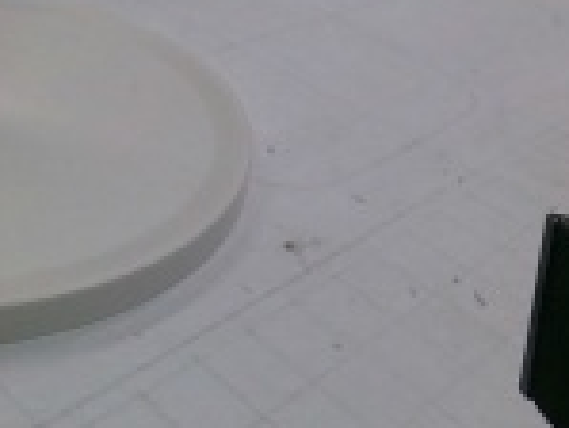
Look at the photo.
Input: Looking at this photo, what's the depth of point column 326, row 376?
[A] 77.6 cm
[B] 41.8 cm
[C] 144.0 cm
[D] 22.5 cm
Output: D
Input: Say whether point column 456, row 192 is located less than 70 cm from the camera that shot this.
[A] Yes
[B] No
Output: A
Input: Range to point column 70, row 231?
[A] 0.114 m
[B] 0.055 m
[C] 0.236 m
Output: C
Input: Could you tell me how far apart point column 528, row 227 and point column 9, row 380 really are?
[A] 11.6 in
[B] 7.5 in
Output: B
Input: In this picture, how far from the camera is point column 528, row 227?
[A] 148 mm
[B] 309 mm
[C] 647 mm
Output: B
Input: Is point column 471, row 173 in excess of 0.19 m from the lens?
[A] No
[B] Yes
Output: B
